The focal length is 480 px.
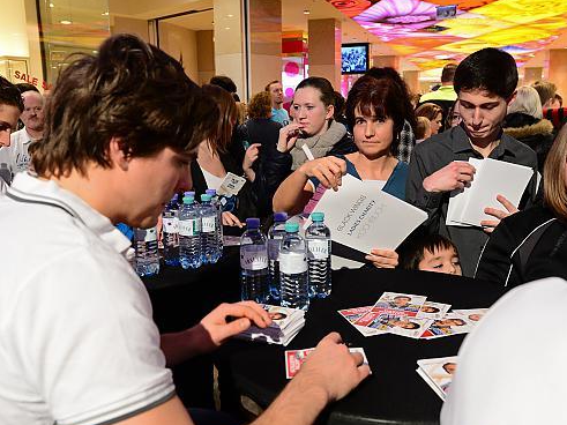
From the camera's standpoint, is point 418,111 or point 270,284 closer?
point 270,284

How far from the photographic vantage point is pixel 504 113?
2.27 meters

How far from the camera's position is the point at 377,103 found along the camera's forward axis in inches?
88.5

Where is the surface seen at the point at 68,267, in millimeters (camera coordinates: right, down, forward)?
(-329, 84, 733)

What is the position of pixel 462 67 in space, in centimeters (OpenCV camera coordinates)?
(84, -68, 229)

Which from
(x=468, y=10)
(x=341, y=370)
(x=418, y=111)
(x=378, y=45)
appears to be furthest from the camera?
(x=378, y=45)

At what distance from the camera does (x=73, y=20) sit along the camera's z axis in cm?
838

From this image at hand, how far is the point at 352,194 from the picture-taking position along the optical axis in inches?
77.4

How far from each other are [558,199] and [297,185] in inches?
41.0

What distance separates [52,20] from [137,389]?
29.4ft

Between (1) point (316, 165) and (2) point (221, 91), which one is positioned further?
(2) point (221, 91)

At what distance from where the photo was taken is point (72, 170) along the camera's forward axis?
0.89 m

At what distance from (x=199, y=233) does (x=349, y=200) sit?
756 millimetres

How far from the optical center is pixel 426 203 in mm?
2170

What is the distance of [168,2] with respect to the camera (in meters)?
10.2

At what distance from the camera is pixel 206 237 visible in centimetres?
239

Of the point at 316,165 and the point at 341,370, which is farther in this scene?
the point at 316,165

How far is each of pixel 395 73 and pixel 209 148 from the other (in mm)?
1324

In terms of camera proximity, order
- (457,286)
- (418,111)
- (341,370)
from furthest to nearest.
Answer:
(418,111) → (457,286) → (341,370)

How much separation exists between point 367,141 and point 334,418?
1.50 metres

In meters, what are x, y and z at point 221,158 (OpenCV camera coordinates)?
(-0.46, -0.40, 3.56)

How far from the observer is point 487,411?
55cm

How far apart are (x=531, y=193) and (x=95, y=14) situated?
8.52m
